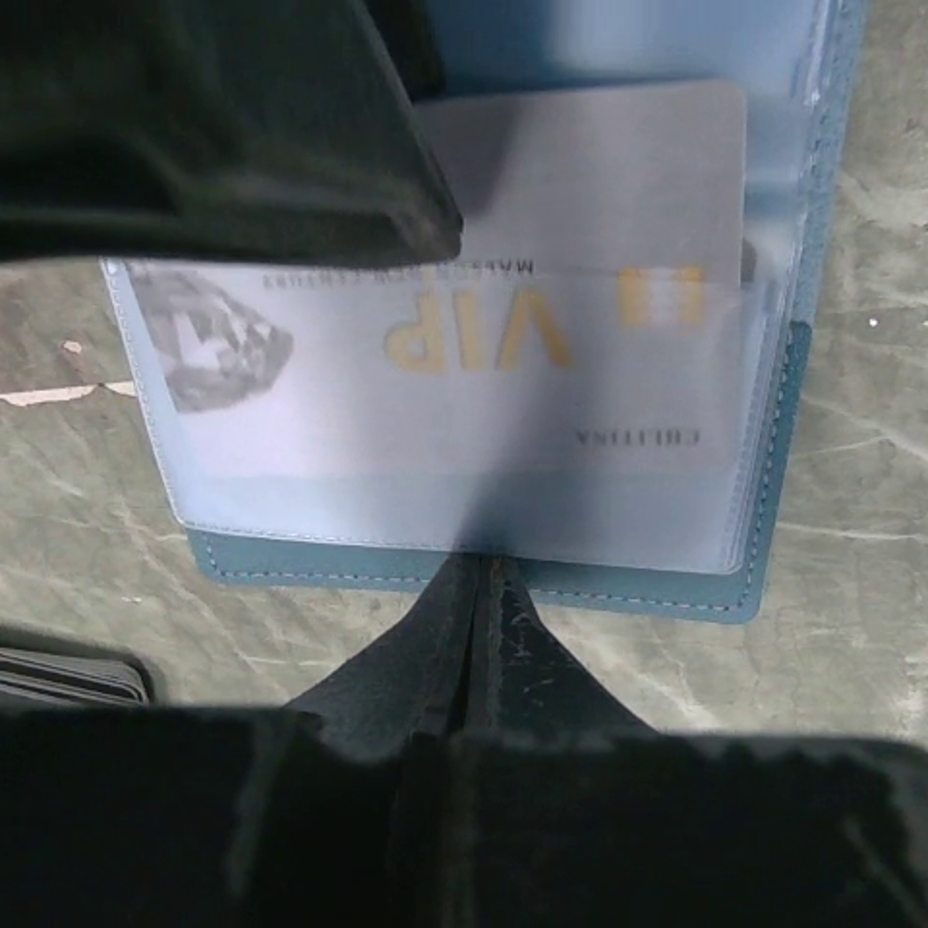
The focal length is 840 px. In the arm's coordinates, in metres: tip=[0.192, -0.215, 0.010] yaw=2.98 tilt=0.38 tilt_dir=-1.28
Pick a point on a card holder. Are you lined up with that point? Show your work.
Card holder: pixel (669, 519)
Spot straight below the gripper: (491, 551)
Gap right in the picture ≈ 0.031 m
Gap up in the picture ≈ 0.017 m
Picture right, in the arm's axes = (cos(yaw), sin(yaw)) = (cos(2.98), sin(2.98)) = (-0.987, 0.161)
Picture up, in the arm's axes = (-sin(yaw), cos(yaw)) = (-0.161, -0.987)
Move = gap right × picture right + gap up × picture up = 0.031 × (-0.987, 0.161) + 0.017 × (-0.161, -0.987) = (-0.033, -0.012) m
Target = tip + move = (0.192, -0.215) + (-0.033, -0.012) = (0.159, -0.227) m
Length of the move = √((-0.033)² + (-0.012)²) = 0.035 m
Lined up (within 0.02 m)? 0.035 ≥ 0.02, so no
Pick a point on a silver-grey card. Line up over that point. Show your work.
Silver-grey card: pixel (609, 194)
Spot straight below the gripper: (491, 551)
Gap right in the picture ≈ 0.018 m
Gap up in the picture ≈ 0.068 m
Picture right, in the arm's axes = (cos(yaw), sin(yaw)) = (cos(2.98), sin(2.98)) = (-0.987, 0.161)
Picture up, in the arm's axes = (-sin(yaw), cos(yaw)) = (-0.161, -0.987)
Move = gap right × picture right + gap up × picture up = 0.018 × (-0.987, 0.161) + 0.068 × (-0.161, -0.987) = (-0.029, -0.064) m
Target = tip + move = (0.192, -0.215) + (-0.029, -0.064) = (0.163, -0.279) m
Length of the move = √((-0.029)² + (-0.064)²) = 0.070 m
Lined up to begin with (within 0.02 m)? 0.070 ≥ 0.02, so no
